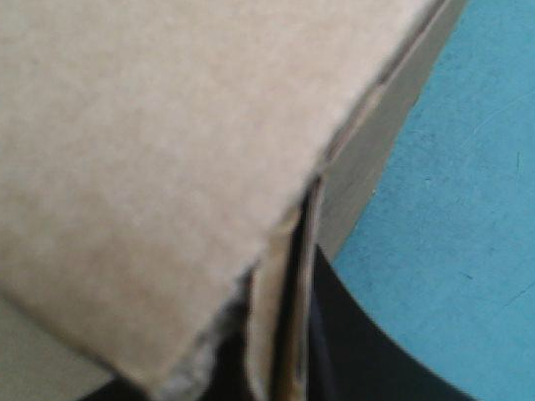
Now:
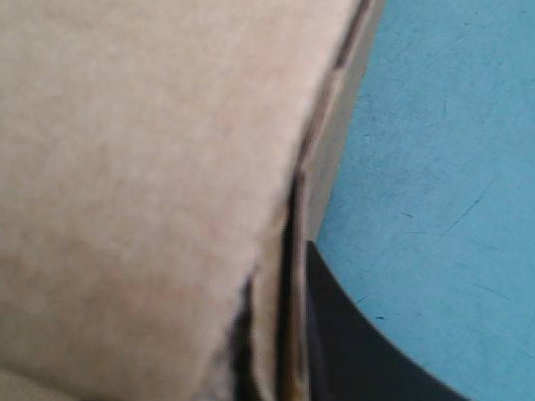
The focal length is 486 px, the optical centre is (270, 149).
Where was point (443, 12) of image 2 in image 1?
[523, 57]
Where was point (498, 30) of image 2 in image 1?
out of view
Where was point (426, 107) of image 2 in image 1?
[497, 157]
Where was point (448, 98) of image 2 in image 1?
[522, 150]
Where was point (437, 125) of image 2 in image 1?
[508, 179]
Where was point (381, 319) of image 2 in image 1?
hidden
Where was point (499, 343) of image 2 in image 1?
out of view
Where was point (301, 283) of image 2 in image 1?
on the gripper
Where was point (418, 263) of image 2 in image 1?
[474, 333]
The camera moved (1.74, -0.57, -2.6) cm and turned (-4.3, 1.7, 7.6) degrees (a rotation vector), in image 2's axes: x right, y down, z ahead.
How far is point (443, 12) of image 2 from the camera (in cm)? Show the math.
In image 1: (523, 57)
Lens distortion: small
Without the rotation = (523, 57) rotated by (4.3, -1.7, -7.6) degrees = (493, -12)
Shift in x = 493 − 443 = 50 px
Pixels from centre = 493 − 270 = 223 px
Depth = (focal length × move right − pixels from centre × move ahead) ÷ shift = (486 × 1.74 − 223 × (-2.6)) ÷ 50 = (845.64 − (-579.8)) ÷ 50 = 1425.44 ÷ 50 = 28.5 cm
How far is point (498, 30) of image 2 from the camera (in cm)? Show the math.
In image 1: out of view, so can't triangulate
Depth ≈ 28.8 cm
